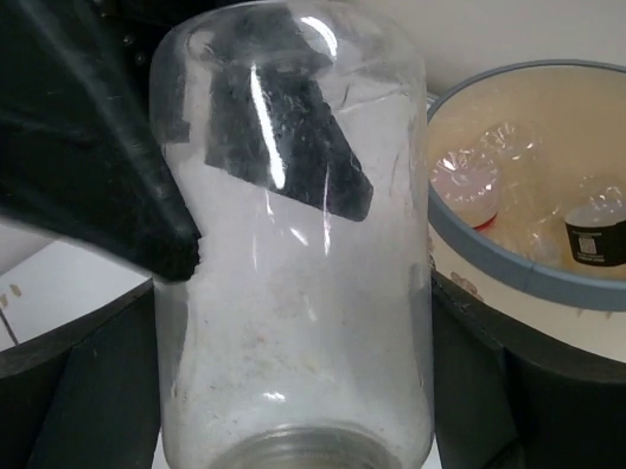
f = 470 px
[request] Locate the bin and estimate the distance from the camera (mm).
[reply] (550, 280), 275mm
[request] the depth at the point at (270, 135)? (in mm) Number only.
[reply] 90
